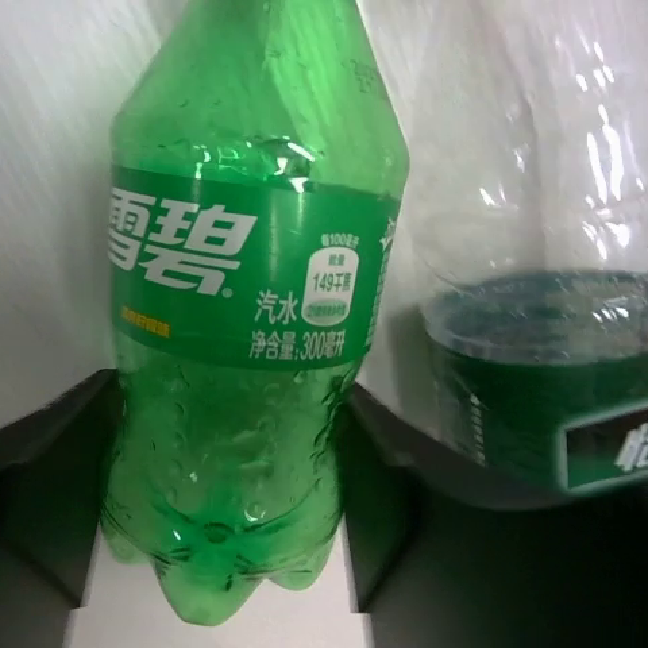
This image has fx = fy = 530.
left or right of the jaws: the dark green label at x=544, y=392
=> Right
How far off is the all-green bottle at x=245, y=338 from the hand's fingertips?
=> Approx. 2.1 inches
